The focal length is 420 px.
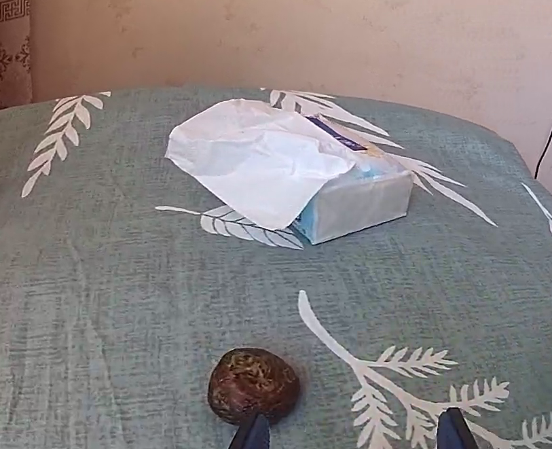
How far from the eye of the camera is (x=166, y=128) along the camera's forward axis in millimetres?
388

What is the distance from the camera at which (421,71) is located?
102.4cm

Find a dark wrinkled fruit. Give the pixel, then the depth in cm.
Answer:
(254, 385), 16.7 cm

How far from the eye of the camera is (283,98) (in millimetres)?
442

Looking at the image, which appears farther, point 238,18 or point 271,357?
point 238,18

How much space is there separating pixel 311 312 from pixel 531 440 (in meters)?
0.140

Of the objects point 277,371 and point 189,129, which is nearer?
point 277,371

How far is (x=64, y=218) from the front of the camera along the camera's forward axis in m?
0.285

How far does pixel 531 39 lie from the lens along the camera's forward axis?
3.219 feet

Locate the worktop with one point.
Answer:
(86, 306)

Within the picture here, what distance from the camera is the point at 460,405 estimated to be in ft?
0.593

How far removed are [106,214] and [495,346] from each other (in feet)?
0.909

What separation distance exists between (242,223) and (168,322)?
98 mm

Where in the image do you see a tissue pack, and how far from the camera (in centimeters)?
[330,183], 25.4 centimeters

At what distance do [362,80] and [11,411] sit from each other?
40.78 inches

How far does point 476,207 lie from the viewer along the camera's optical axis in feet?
1.138

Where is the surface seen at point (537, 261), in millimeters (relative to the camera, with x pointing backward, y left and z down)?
(-291, -210, 23)

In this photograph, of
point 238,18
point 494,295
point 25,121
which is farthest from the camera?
point 238,18

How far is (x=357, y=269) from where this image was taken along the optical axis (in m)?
0.260

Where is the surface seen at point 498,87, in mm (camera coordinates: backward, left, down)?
(-1064, -622, -434)
